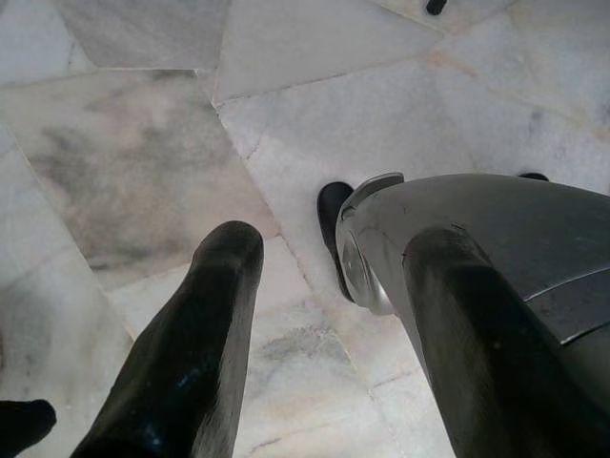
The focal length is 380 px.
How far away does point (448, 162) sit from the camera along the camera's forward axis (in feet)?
1.887

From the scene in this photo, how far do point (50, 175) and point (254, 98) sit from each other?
1.100ft

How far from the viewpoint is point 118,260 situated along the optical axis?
0.597 meters

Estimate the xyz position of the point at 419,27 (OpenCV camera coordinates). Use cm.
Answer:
(17.6, -30.0, 55.3)

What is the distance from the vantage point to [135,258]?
597 millimetres

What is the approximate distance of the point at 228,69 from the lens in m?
0.563

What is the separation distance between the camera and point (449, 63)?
0.558 m

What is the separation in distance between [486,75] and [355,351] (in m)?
0.467

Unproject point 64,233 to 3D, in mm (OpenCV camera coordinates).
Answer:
(-367, 2, 594)

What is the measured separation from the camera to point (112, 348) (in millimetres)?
612

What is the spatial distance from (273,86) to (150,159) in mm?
216

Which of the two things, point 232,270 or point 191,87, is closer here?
point 232,270

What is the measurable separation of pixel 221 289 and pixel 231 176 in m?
0.529

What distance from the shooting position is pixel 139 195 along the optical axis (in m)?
0.586

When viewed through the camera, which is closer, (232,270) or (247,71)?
(232,270)

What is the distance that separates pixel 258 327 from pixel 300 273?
109 mm

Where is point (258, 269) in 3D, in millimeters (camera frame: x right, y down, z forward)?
(-11, 10, 100)

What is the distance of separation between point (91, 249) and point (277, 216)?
0.968ft

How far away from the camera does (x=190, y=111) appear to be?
57.1cm

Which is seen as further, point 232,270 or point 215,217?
point 215,217

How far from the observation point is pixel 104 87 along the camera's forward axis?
0.568 m
